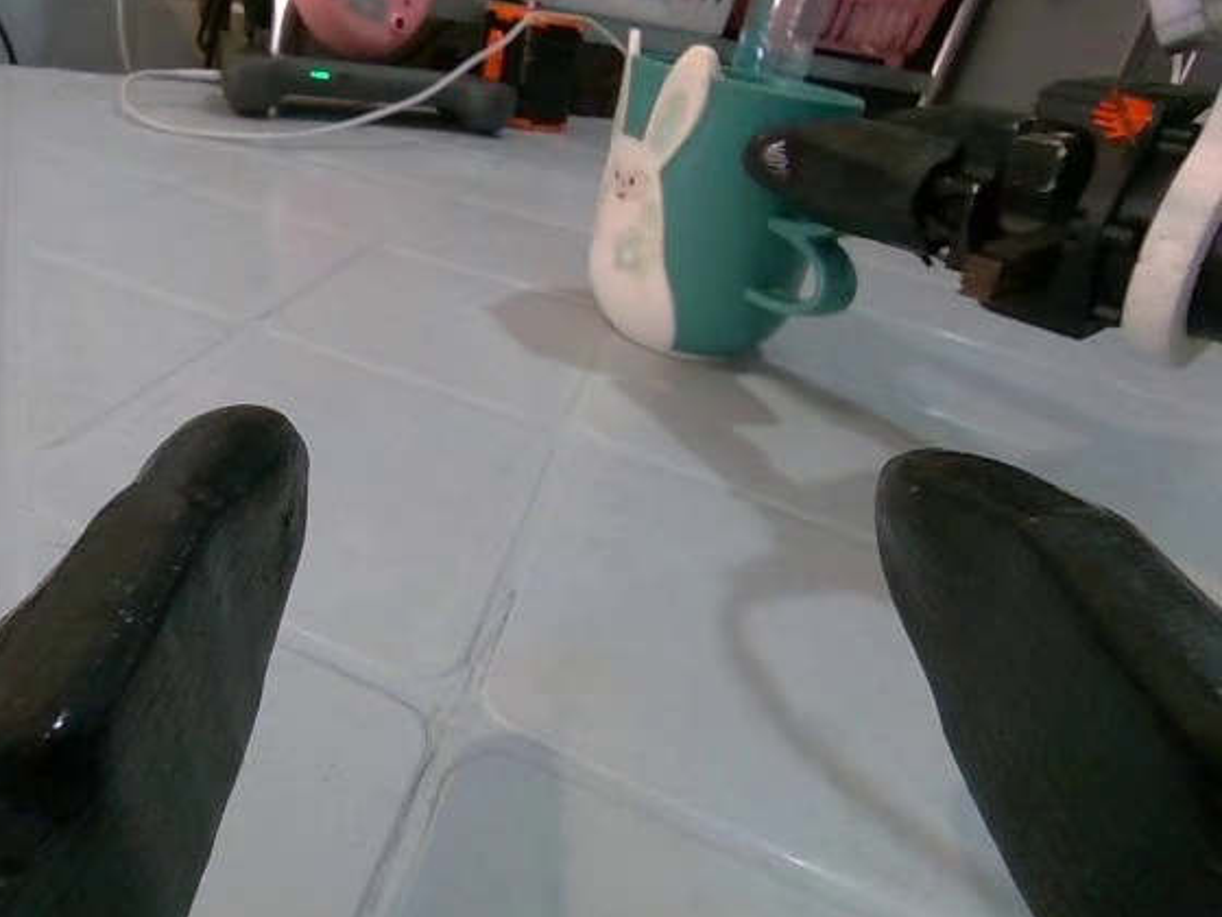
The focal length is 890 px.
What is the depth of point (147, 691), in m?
0.06
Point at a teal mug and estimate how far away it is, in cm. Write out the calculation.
Pixel: (705, 260)
Edge pixels: (719, 355), (729, 72)
Span in pixels = sqrt((729 - 719)^2 + (355 - 72)^2) = 283 px
Physical span: about 9.5 cm
Depth = focal length * physical span / span in pixels = 890 * 9.5 / 283 = 29.9 cm
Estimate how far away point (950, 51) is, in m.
1.01
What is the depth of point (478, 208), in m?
0.47
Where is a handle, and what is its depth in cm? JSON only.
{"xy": [817, 241], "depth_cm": 27.8}
